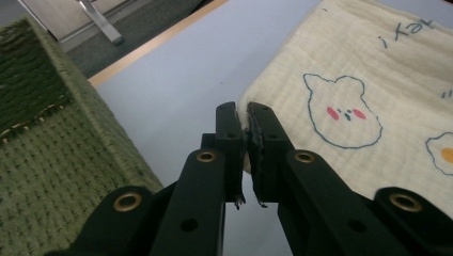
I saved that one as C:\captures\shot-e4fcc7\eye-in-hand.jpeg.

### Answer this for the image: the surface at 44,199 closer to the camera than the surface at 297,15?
Yes.

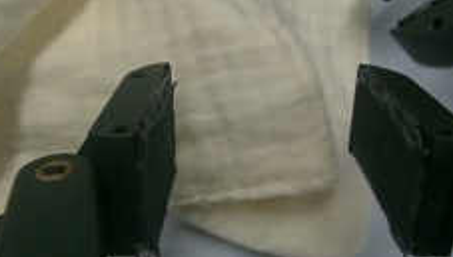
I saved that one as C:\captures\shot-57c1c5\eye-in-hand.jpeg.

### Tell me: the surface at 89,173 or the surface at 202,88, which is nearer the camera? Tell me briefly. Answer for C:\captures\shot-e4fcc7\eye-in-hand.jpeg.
The surface at 89,173.

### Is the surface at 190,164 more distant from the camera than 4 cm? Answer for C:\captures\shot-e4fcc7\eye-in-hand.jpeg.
Yes.

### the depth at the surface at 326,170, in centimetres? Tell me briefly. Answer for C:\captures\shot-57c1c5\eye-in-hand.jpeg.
The depth is 11.7 cm.

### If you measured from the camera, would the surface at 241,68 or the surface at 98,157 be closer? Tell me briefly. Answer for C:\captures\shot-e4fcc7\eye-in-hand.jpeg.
It looks like the surface at 98,157 is nearer.

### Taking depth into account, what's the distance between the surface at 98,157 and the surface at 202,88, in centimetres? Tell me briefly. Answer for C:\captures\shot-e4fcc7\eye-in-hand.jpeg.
Approximately 15.8 cm.

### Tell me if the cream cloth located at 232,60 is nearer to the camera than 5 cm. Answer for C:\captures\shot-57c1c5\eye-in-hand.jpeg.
No.

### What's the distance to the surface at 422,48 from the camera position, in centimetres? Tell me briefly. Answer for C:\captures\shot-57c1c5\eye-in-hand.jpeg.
It's 11.1 cm away.

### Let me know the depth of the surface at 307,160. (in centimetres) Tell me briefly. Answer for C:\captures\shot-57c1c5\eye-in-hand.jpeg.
It's roughly 11.4 cm from the lens.

